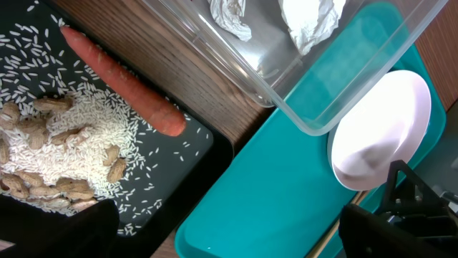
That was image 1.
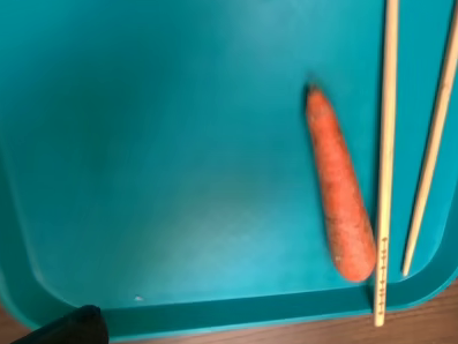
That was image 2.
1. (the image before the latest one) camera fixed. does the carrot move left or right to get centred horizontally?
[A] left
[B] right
[B] right
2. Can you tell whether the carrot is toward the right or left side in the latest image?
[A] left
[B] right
[B] right
